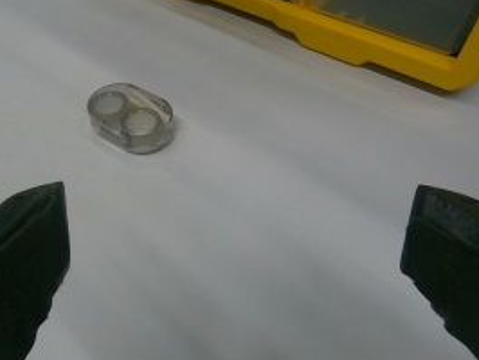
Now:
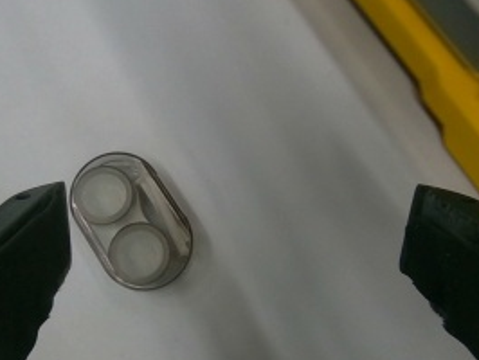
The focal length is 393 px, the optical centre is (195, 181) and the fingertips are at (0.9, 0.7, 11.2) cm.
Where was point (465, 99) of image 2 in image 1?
[296, 11]
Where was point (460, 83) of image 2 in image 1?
[289, 7]
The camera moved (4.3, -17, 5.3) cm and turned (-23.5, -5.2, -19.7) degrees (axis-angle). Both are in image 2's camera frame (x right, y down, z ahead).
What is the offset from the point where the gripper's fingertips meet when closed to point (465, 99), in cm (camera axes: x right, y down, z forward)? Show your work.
In image 1: (296, 11)
Lens distortion: small
With the camera's turn undone = (296, 11) rotated by (23.5, 5.2, 19.7) degrees = (479, -172)
Shift in y = -172 - 99 = -271 px
Pixels from centre = -172 - 181 = -353 px
Depth = (focal length * move down - pixels from centre * move ahead) / shift = (393 * (-17) - (-353) * 5.3) / (-271) = (-6681 - (-1870.9)) / (-271) = -4810.1 / (-271) = 17.7 cm
Right of the camera = (x - centre x) * depth / focal length = (465 - 195) * 17.7 / 393 = 12.2 cm
Down from the camera = (y - centre y) * depth / focal length = (99 - 181) * 17.7 / 393 = -3.7 cm
Offset = (right, down, depth) - fingertips = (12.2, -3.7, 17.7) - (0.9, 0.7, 11.2) = (11.3, -4.4, 6.5) cm
Between the fingers? no
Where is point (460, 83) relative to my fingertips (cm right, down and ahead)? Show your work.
In image 1: (289, 7)
Lens distortion: small
With the camera's turn undone = (289, 7) rotated by (23.5, 5.2, 19.7) degrees = (473, -181)
Shift in y = -181 - 83 = -264 px
Pixels from centre = -181 - 181 = -362 px
Depth = (focal length * move down - pixels from centre * move ahead) / shift = (393 * (-17) - (-362) * 5.3) / (-264) = (-6681 - (-1918.6)) / (-264) = -4762.4 / (-264) = 18.0 cm
Right of the camera ≈ 12.3 cm
Down from the camera ≈ -4.5 cm
Offset = (right, down, depth) - fingertips = (12.3, -4.5, 18.0) - (0.9, 0.7, 11.2) = (11.4, -5.2, 6.8) cm
Between the fingers? no
